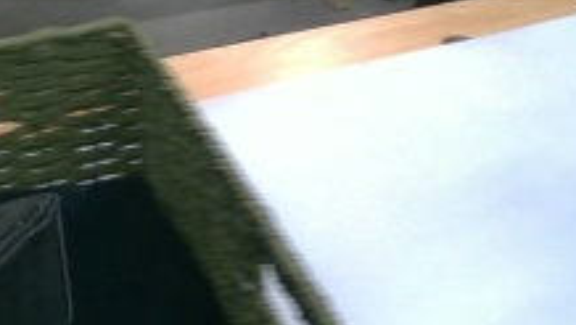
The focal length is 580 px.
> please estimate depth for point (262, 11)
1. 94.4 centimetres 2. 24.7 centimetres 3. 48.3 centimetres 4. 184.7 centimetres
4.
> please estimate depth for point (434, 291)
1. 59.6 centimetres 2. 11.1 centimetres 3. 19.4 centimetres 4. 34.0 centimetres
4.
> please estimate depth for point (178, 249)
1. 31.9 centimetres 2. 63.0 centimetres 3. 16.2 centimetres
1.
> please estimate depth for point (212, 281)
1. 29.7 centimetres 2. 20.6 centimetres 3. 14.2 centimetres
1.
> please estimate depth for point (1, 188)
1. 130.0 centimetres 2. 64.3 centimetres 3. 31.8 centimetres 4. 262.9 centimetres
3.
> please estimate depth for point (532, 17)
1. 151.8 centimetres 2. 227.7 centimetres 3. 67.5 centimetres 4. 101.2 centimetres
3.
